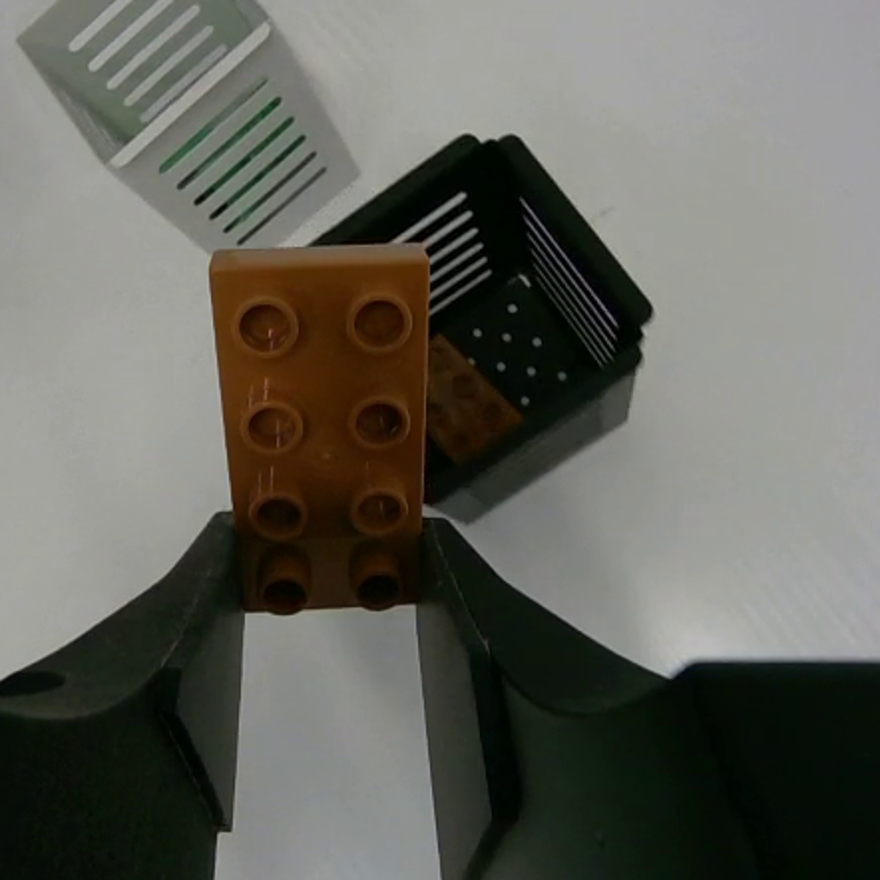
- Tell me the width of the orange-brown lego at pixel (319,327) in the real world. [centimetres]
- Around 3.1 centimetres
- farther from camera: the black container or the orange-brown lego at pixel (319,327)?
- The black container
